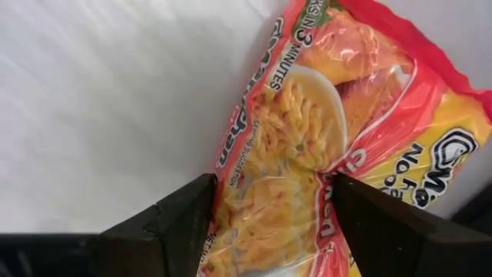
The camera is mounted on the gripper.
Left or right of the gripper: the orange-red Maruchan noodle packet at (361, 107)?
My answer: right.
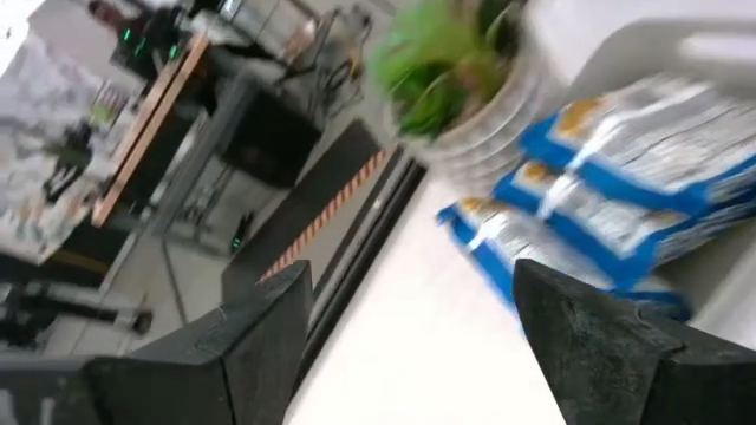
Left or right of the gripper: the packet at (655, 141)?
My answer: right.
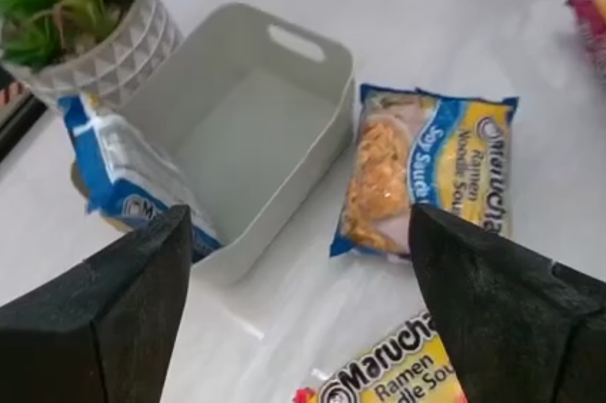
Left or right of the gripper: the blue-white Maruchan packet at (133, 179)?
My answer: left.
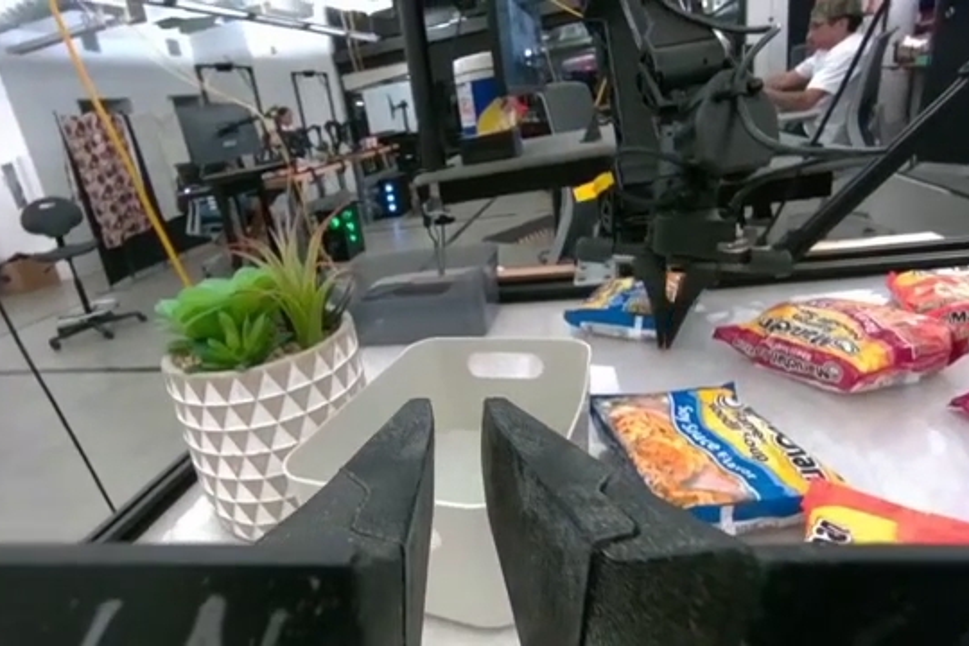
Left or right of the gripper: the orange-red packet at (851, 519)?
My answer: right.
